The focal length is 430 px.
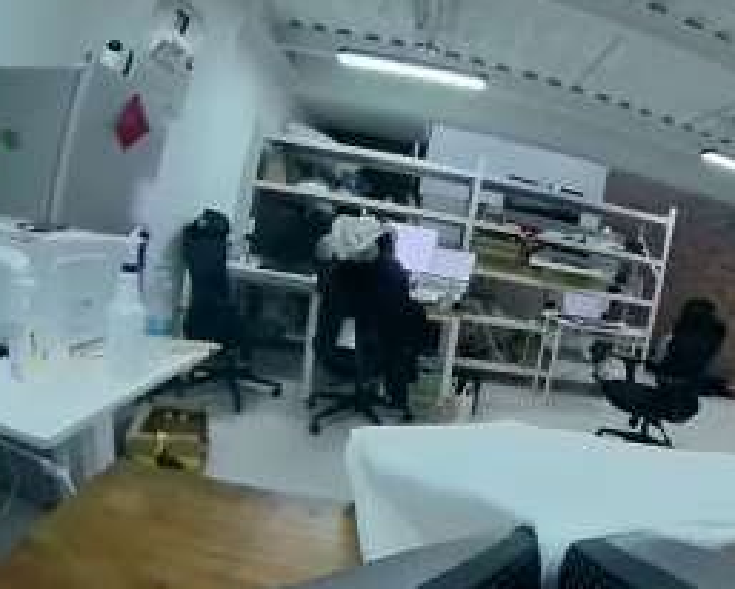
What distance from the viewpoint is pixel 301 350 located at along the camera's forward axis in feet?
13.15

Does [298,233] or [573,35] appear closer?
[573,35]

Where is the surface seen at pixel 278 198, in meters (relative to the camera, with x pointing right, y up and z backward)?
(-0.811, 0.848, -4.007)

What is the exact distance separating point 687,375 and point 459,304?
1.57m

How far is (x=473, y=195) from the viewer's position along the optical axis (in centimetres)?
354.3

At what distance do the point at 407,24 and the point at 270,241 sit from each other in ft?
6.73

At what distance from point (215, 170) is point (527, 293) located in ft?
9.38

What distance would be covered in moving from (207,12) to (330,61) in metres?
2.05

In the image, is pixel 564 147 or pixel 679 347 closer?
pixel 679 347

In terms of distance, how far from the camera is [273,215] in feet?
11.82

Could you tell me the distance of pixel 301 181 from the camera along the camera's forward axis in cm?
414.6

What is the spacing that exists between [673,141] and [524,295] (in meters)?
2.19

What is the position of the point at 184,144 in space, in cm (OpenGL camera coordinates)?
(-105.9, 82.3, -246.2)

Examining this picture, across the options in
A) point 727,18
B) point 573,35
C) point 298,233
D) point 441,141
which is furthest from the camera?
point 441,141

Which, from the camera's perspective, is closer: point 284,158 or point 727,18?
point 727,18

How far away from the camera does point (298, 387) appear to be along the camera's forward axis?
311.3 centimetres

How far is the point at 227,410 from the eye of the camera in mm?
2593

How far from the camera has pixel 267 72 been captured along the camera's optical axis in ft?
12.18

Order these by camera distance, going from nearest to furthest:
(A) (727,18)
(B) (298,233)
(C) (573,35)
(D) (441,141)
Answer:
(A) (727,18) → (C) (573,35) → (B) (298,233) → (D) (441,141)

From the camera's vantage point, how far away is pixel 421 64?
3.04m

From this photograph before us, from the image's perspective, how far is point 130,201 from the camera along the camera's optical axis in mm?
1628

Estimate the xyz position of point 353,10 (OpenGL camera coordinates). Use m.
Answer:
(-0.241, 2.246, -3.201)

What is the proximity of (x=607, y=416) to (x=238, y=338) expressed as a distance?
2757mm
